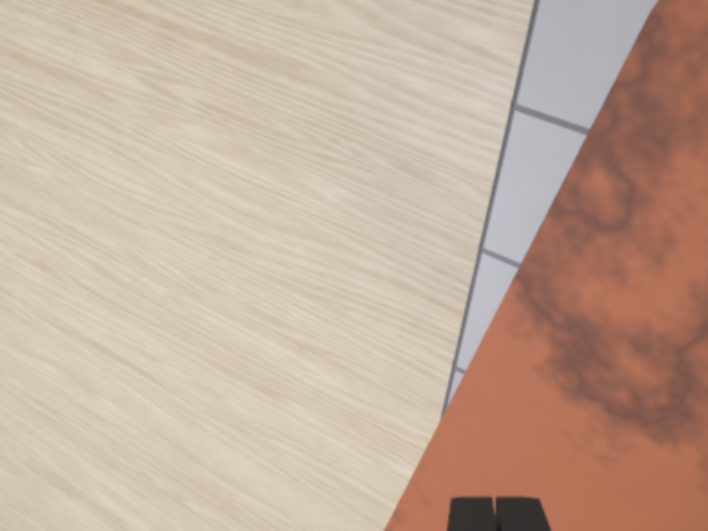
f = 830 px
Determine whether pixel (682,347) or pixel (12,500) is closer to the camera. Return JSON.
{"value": "pixel (682,347)"}
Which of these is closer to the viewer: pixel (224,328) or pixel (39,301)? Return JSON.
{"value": "pixel (224,328)"}
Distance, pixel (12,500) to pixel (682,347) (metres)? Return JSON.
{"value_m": 2.14}
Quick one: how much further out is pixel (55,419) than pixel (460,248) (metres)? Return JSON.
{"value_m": 0.77}
